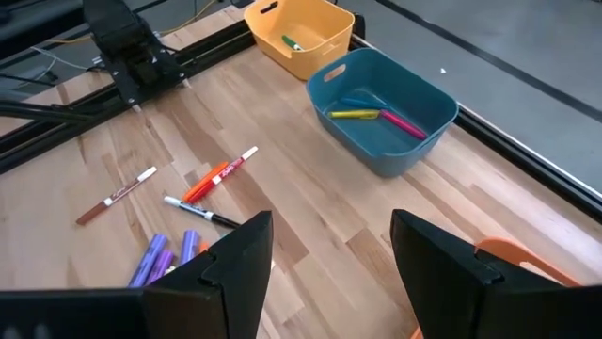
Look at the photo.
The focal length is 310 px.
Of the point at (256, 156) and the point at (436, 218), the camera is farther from the point at (256, 156).
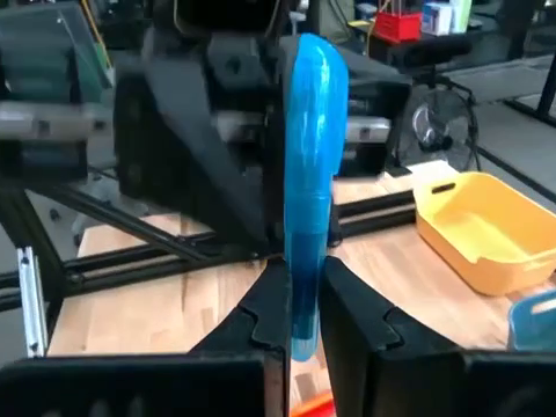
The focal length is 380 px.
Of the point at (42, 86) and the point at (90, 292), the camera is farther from the point at (90, 292).
